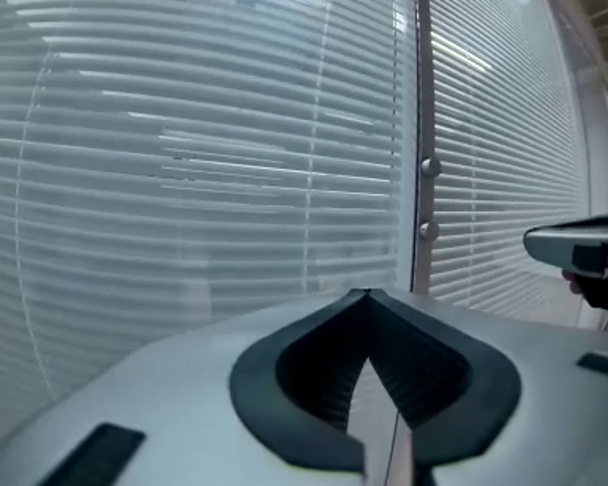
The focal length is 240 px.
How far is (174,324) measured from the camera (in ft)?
0.924

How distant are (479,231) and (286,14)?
1.677 feet

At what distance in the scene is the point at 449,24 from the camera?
0.293m

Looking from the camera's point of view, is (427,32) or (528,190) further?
(528,190)

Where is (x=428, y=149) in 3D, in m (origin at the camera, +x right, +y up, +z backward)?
(0.187, 0.139, -0.307)

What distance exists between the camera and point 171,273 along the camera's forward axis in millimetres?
272

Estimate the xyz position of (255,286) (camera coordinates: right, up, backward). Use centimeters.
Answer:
(-5.8, -5.2, -29.8)

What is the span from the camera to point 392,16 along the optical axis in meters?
0.266

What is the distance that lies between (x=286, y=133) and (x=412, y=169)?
19.5 cm

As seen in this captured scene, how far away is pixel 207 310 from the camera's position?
28.9 centimetres

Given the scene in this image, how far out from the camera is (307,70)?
0.263 metres

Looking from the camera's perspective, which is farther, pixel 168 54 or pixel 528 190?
pixel 528 190

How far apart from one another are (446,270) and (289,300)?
27.5cm

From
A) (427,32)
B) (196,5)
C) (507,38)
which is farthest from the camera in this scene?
(507,38)

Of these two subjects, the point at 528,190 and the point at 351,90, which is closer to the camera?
the point at 351,90

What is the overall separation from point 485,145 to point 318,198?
38.0cm

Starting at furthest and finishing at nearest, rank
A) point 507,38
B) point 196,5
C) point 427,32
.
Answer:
point 507,38 > point 427,32 > point 196,5

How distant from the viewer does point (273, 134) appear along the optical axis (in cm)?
27.2

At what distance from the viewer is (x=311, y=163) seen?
0.290 metres

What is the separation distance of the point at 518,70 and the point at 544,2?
2.655ft

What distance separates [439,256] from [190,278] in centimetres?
37.0

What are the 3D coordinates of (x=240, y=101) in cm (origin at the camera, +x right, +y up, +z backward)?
(-8.3, 16.2, -25.5)

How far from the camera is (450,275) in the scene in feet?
1.267
